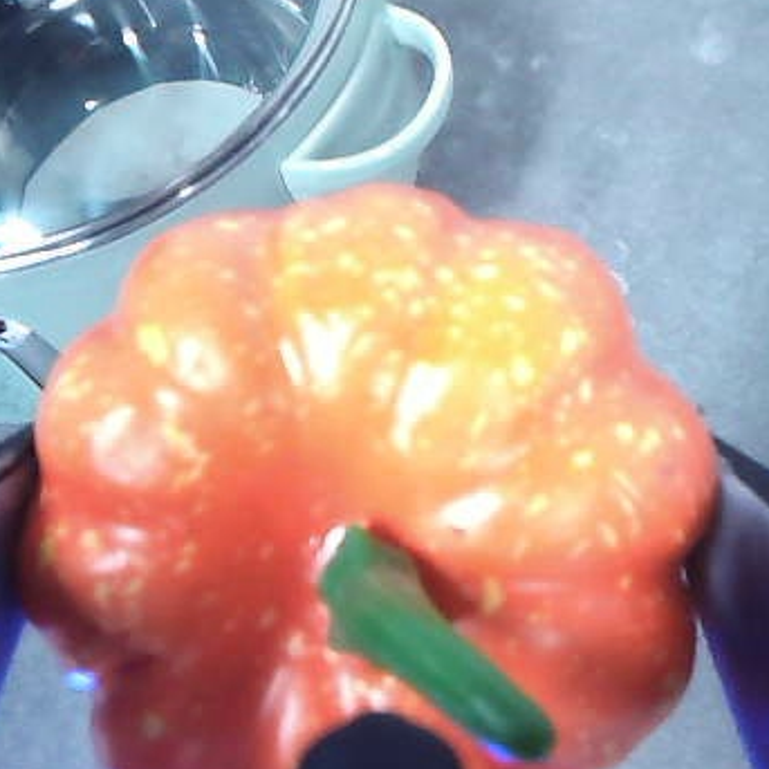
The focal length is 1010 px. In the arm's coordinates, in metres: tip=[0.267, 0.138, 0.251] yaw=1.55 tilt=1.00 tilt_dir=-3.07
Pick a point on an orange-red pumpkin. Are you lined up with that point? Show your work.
Orange-red pumpkin: at (380, 465)
Spot straight below the gripper: (362, 452)
Gap right in the image ≈ 0.006 m
Gap up in the image ≈ -0.018 m
Image right, in the arm's axes = (cos(yaw), sin(yaw)) = (cos(1.55), sin(1.55)) = (0.021, 1.000)
Image up, in the arm's axes = (-sin(yaw), cos(yaw)) = (-1.000, 0.021)
Move = gap right · image right + gap up · image up = 0.006 · (0.021, 1.000) + (-0.018) · (-1.000, 0.021) = (0.018, 0.006) m
Target = tip + move = (0.267, 0.138) + (0.018, 0.006) = (0.285, 0.144) m
Length of the move = √(0.018² + 0.006²) = 0.019 m
Lined up (within 0.02 m)? 0.019 < 0.02, so yes
